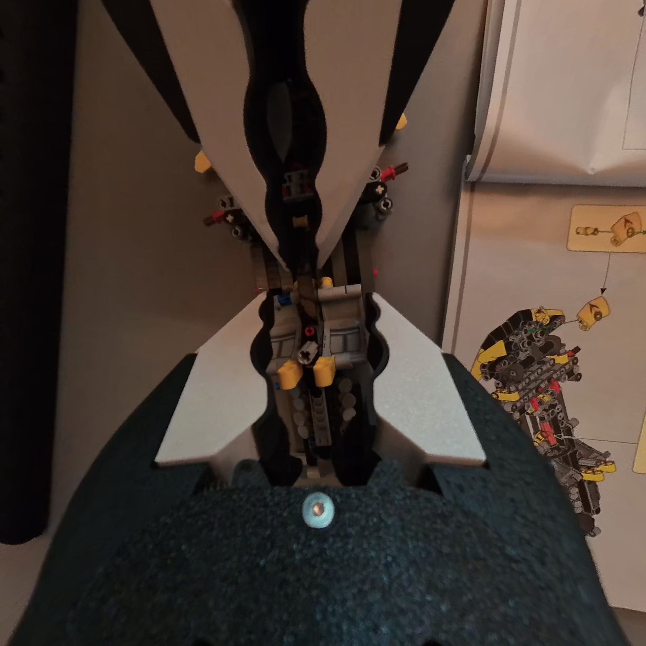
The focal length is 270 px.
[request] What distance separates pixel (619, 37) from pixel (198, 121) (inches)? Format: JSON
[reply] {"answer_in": 7.8}
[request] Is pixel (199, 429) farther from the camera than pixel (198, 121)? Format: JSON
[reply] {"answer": false}
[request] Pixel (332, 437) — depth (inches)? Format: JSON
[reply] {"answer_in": 5.6}
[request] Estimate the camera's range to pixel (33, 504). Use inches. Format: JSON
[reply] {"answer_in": 8.3}
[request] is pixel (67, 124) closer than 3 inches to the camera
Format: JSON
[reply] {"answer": false}
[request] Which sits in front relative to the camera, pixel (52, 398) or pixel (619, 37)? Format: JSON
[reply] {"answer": "pixel (619, 37)"}
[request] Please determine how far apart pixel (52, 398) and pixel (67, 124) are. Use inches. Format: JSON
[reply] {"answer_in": 7.5}
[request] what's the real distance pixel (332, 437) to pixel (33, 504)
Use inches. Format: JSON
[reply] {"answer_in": 9.9}
